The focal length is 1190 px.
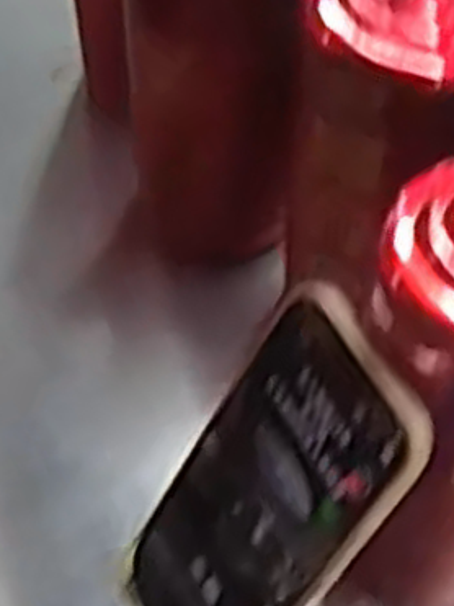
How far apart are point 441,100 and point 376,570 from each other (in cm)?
17.7

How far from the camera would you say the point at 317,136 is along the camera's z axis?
0.466 meters

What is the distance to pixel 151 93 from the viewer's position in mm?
543

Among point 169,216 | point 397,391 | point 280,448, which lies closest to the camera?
point 397,391

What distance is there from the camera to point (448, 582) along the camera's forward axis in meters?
0.451

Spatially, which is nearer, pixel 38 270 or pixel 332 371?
pixel 332 371

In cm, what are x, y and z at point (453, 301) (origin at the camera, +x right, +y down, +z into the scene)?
(6.7, 0.0, 34.9)

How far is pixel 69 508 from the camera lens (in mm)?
496

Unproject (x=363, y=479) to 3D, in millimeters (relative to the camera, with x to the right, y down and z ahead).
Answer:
(43, 55, 366)

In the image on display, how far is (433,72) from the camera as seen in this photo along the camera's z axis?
0.429m

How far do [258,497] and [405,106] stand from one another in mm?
154

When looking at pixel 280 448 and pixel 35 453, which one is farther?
pixel 35 453

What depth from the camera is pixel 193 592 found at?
0.435 m

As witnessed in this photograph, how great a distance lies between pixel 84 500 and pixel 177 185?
162 millimetres

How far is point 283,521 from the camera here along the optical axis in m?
0.394

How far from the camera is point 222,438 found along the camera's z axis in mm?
422

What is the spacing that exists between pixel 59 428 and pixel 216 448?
12.2cm

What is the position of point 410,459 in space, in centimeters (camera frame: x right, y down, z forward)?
(5.5, 4.7, 35.4)

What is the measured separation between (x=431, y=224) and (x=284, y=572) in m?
0.124

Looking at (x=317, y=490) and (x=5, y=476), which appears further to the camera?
(x=5, y=476)

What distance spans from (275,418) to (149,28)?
0.654 ft

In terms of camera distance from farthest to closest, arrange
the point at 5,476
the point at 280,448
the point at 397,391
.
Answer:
the point at 5,476 → the point at 280,448 → the point at 397,391

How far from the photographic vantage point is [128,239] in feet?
1.967
